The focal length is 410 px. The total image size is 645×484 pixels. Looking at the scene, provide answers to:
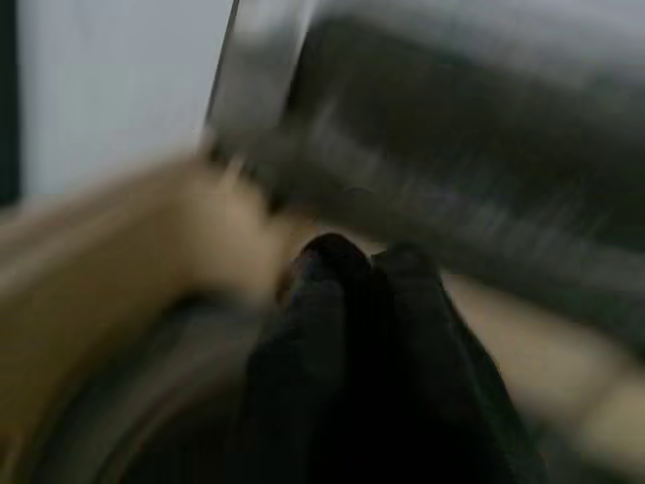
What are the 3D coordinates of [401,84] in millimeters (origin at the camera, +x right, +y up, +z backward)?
(56, 99, -269)

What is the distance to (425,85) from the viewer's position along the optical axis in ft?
0.87

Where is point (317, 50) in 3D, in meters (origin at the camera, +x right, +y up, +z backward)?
(0.000, 0.123, -0.272)

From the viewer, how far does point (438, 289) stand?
0.07 metres

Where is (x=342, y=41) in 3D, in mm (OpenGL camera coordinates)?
(16, 127, -268)

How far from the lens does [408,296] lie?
6.7 cm

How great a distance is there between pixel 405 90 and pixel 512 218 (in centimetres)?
11.5

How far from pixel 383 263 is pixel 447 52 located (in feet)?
0.75

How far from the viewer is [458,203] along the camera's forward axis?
29.0cm

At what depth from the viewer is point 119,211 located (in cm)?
25.5

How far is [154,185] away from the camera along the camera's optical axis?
0.28 meters

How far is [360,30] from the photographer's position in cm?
26.5

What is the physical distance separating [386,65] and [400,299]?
0.24 m

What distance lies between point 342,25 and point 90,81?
31.2 cm

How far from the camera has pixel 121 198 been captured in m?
0.26

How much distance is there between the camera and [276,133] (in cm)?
28.7
